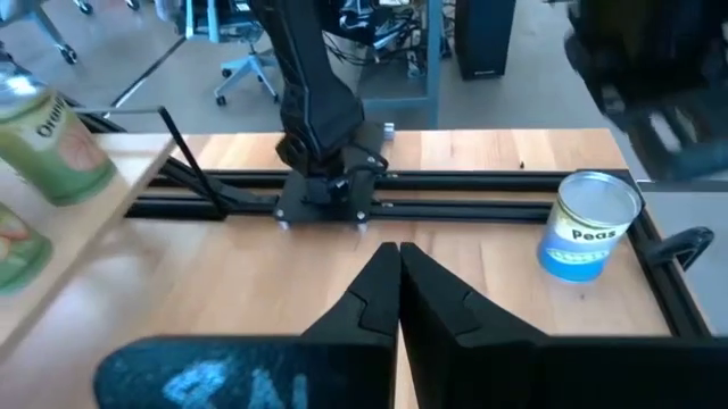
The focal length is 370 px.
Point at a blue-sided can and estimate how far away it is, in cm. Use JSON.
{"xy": [597, 206], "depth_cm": 33.2}
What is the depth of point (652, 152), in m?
0.160
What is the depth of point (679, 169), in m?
0.153
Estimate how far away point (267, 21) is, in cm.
33.6
